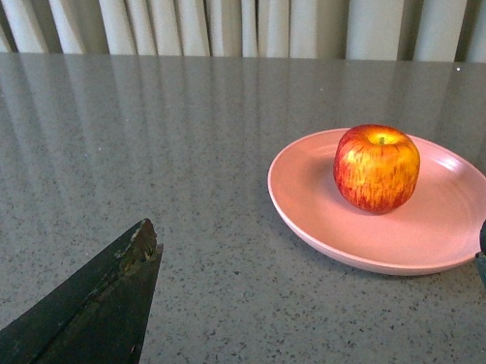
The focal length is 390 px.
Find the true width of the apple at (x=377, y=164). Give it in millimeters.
68 millimeters
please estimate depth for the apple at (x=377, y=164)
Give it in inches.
11.8 inches
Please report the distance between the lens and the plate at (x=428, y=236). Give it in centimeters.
31.2 centimeters
